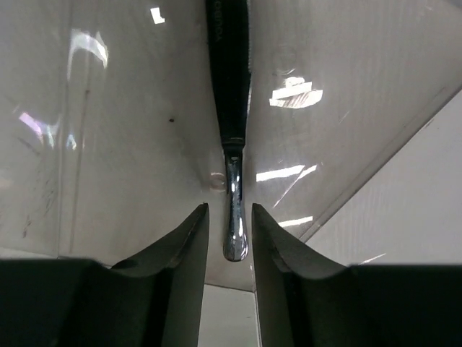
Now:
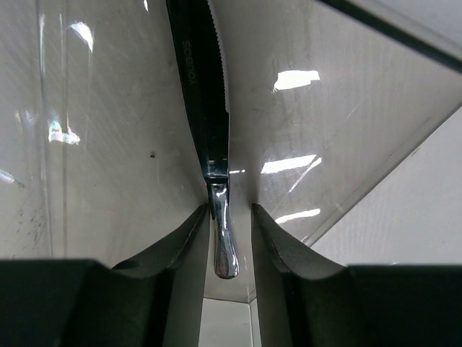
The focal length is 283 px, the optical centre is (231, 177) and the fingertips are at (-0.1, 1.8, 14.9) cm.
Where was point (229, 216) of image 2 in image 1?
[241, 191]
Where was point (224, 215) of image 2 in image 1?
[236, 189]
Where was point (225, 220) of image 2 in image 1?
[237, 194]
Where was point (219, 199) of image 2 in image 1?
[232, 170]
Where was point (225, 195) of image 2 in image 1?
[238, 169]
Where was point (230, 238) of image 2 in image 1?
[241, 214]
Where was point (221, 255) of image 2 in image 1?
[231, 234]
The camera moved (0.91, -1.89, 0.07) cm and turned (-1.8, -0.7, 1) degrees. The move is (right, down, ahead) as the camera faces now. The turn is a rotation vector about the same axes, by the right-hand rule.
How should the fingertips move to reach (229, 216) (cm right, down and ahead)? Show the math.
Match in image 1: (241, 191)
Lens distortion: small
Corrected for the turn = (241, 191) rotated by (1.8, 0.7, -1) degrees = (245, 182)
Parallax in y = 182 − 216 = -34 px
Pixels from centre = 182 − 177 = 5 px
Depth = (focal length × move down − pixels from centre × move ahead) / parallax = (283 × (-1.89) − 5 × 0.07) / (-34) = (-534.87 − 0.35) / (-34) = -535.22 / (-34) = 15.7 cm
Right of the camera = (x − centre x) × depth / focal length = (229 − 231) × 15.7 / 283 = -0.1 cm
Down from the camera = (y − centre y) × depth / focal length = (216 − 177) × 15.7 / 283 = 2.2 cm
From the fingertips = (right, down, depth) − fingertips = (-0.1, 2.2, 15.7) − (-0.1, 1.8, 14.9) = (0.0, 0.4, 0.8) cm
Would the fingertips close on that exact spot? yes
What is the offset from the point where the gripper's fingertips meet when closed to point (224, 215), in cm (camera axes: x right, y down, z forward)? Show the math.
Match in image 1: (236, 189)
Lens distortion: small
Corrected for the turn = (236, 189) rotated by (1.8, 0.7, -1) degrees = (240, 180)
Parallax in y = 180 − 215 = -35 px
Pixels from centre = 180 − 177 = 3 px
Depth = (focal length × move down − pixels from centre × move ahead) / parallax = (283 × (-1.89) − 3 × 0.07) / (-35) = (-534.87 − 0.21) / (-35) = -535.08 / (-35) = 15.3 cm
Right of the camera = (x − centre x) × depth / focal length = (224 − 231) × 15.3 / 283 = -0.4 cm
Down from the camera = (y − centre y) × depth / focal length = (215 − 177) × 15.3 / 283 = 2.1 cm
From the fingertips = (right, down, depth) − fingertips = (-0.4, 2.1, 15.3) − (-0.1, 1.8, 14.9) = (-0.3, 0.3, 0.4) cm
Would the fingertips close on that exact spot? yes
